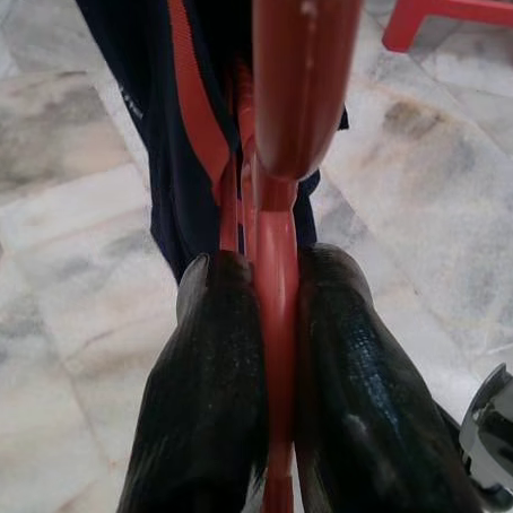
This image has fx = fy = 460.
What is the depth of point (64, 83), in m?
1.090
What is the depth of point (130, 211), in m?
0.940
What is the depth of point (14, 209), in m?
0.964
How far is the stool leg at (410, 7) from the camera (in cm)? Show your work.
Physical span ≈ 6.7 cm
Edge pixels: (397, 2), (426, 14)
Span in the image = √((426 - 397)² + (14 - 2)²) = 31 px
Distance from the camera = focal length · physical span / span in the image = 460 · 6.7 / 31 = 99.4 cm
